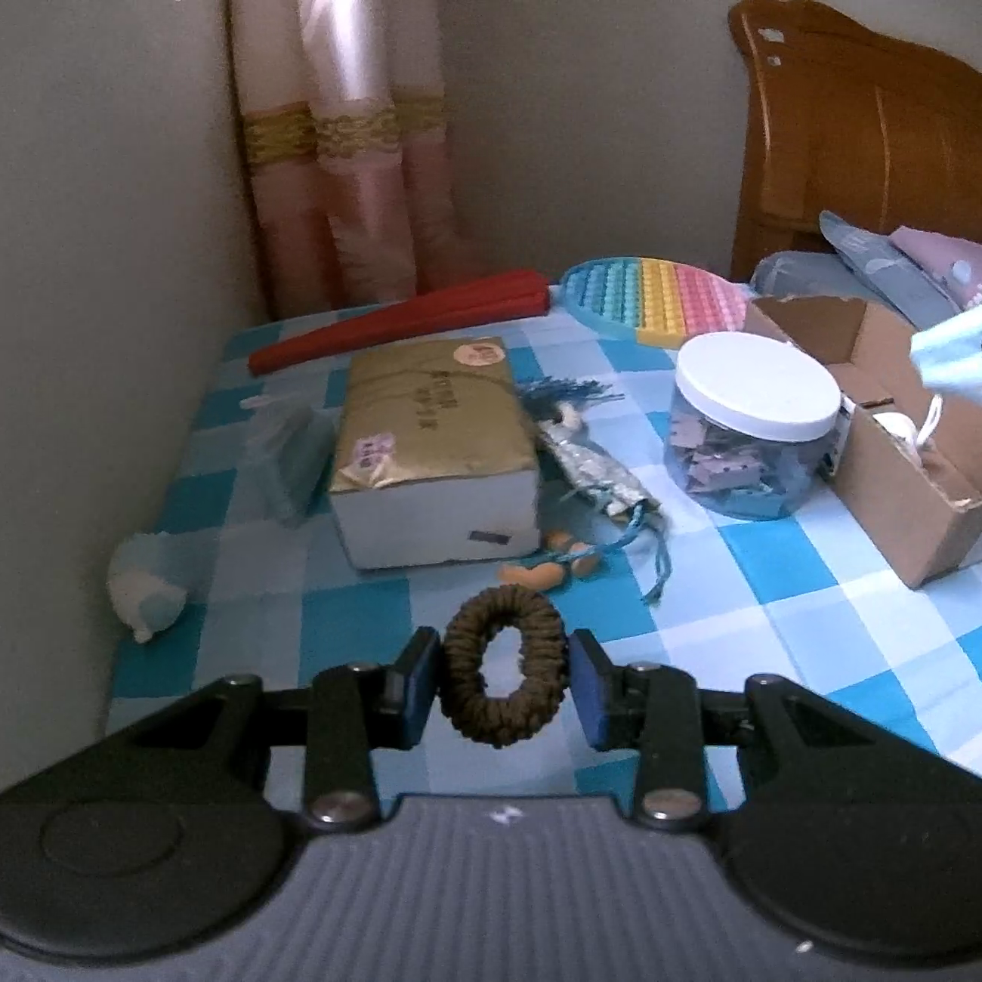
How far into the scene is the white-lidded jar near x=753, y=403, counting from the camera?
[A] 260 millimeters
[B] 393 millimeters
A
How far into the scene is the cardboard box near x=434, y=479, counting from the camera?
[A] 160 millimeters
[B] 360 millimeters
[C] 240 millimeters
C
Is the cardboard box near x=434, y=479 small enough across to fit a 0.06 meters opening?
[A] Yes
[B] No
B
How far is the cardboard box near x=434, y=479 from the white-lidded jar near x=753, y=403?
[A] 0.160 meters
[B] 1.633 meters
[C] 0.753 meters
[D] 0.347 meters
A
